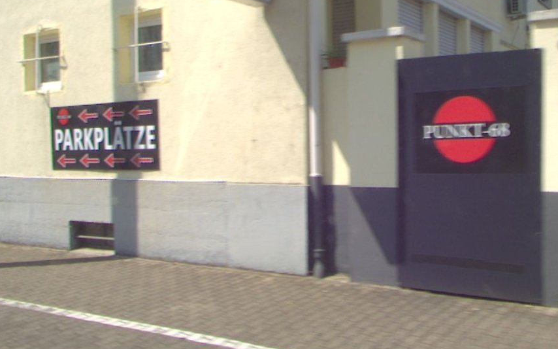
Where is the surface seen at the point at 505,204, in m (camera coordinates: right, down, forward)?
(1.89, 0.25, 5.25)

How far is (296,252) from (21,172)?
4693 mm

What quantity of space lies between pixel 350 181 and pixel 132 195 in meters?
2.99

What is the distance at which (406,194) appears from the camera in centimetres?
578

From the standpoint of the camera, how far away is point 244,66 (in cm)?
686

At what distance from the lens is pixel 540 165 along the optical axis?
16.6 feet

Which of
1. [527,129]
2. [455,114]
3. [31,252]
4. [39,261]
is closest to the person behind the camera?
[527,129]

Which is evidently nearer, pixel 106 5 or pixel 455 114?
pixel 455 114

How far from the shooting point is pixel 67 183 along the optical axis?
337 inches

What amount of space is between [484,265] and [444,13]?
18.5ft

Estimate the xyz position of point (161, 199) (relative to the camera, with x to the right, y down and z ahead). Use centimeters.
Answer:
(-137, 27, 758)

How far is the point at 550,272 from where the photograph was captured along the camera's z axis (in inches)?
199

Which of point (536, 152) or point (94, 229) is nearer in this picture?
point (536, 152)

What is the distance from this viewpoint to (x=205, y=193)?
23.5 feet

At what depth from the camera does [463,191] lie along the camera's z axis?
5.47 metres

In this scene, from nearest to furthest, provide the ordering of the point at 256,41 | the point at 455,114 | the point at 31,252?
the point at 455,114
the point at 256,41
the point at 31,252

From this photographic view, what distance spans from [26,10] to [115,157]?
2.63 m

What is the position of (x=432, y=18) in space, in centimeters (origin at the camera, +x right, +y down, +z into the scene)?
(226, -221, 929)

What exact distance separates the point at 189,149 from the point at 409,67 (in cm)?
284

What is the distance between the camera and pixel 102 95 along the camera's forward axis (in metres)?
8.17

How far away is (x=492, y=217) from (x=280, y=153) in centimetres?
228

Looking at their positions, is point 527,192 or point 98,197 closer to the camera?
point 527,192

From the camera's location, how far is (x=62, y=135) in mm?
8595
